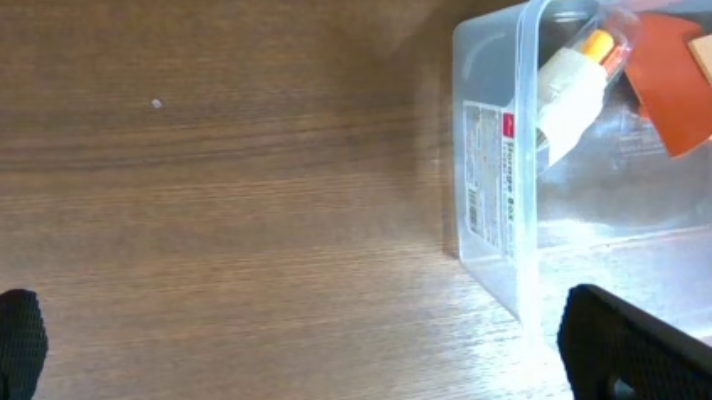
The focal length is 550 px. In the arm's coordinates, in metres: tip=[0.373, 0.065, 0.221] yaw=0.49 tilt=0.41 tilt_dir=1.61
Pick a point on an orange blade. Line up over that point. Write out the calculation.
Orange blade: pixel (687, 106)
Going straight down, the gripper lands at: (231, 146)
Error right in the image ≈ 0.285 m
Error up in the image ≈ 0.025 m
Image right, in the arm's axes = (cos(yaw), sin(yaw)) = (cos(0.49), sin(0.49)) = (0.882, 0.471)
Image up, in the arm's axes = (-sin(yaw), cos(yaw)) = (-0.471, 0.882)
Move = error right * image right + error up * image up = 0.285 * (0.882, 0.471) + 0.025 * (-0.471, 0.882) = (0.240, 0.156) m
Target = tip + move = (0.373, 0.065) + (0.240, 0.156) = (0.613, 0.221) m
Distance to move = sqrt(0.240^2 + 0.156^2) = 0.286 m
Already lined up (within 0.02 m)? 0.286 >= 0.02, so no
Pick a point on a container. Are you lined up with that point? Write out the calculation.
Container: pixel (702, 232)
Going straight down, the gripper lands at: (231, 146)
Error right in the image ≈ 0.346 m
Error up in the image ≈ -0.071 m
Image right, in the arm's axes = (cos(yaw), sin(yaw)) = (cos(0.49), sin(0.49)) = (0.882, 0.471)
Image up, in the arm's axes = (-sin(yaw), cos(yaw)) = (-0.471, 0.882)
Move = error right * image right + error up * image up = 0.346 * (0.882, 0.471) + (-0.071) * (-0.471, 0.882) = (0.339, 0.100) m
Target = tip + move = (0.373, 0.065) + (0.339, 0.100) = (0.712, 0.165) m
Distance to move = sqrt(0.339^2 + 0.100^2) = 0.353 m
Lined up (within 0.02 m)? 0.353 >= 0.02, so no
